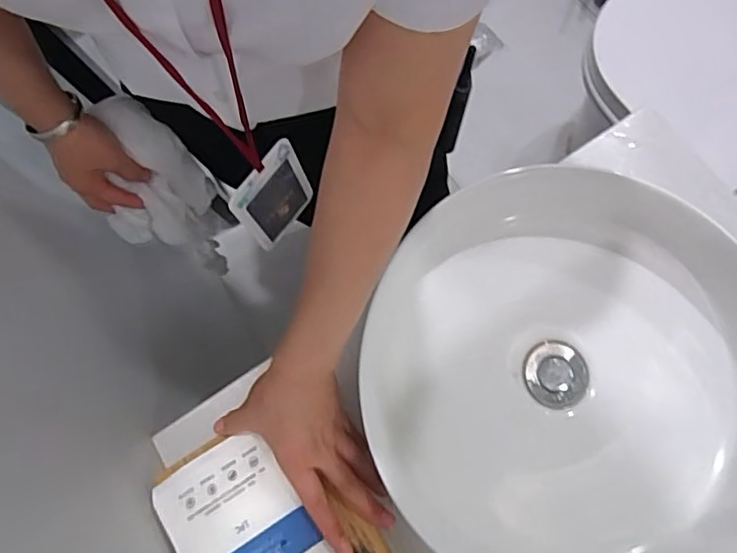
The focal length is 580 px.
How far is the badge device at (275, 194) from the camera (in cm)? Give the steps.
Edges: (297, 158), (240, 223)
True size ≈ 7.1 cm
Size in the image = √((297 − 240)² + (223 − 158)²) = 86 px
Distance = focal length × true size / size in the image = 580 × 7.1 / 86 = 47.9 cm
